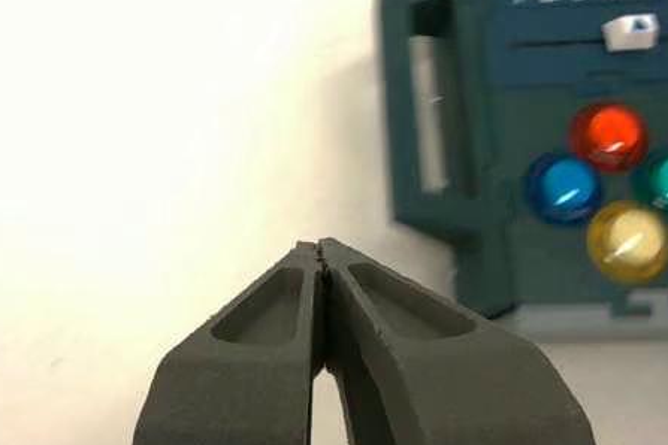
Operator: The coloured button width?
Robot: Approx. 31 mm
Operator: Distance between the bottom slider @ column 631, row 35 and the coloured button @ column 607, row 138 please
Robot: Approx. 50 mm
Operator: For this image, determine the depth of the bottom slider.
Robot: Approx. 288 mm
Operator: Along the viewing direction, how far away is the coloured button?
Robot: Approx. 278 mm
